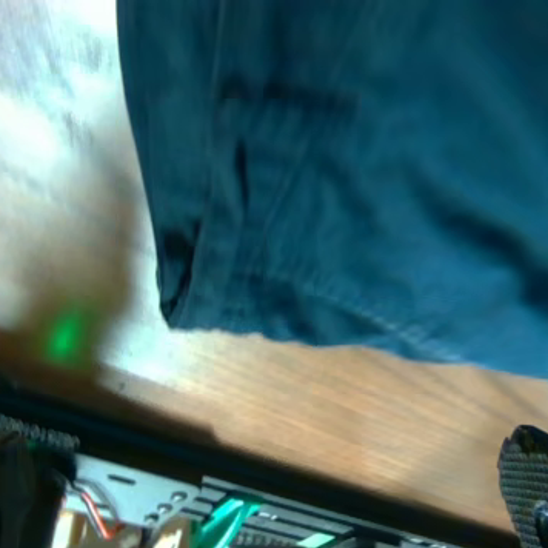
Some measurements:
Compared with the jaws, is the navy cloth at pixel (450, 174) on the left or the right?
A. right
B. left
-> A
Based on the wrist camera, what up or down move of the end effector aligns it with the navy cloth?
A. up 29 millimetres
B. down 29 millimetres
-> A
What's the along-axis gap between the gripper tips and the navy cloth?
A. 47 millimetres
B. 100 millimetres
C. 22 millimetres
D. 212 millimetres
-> B
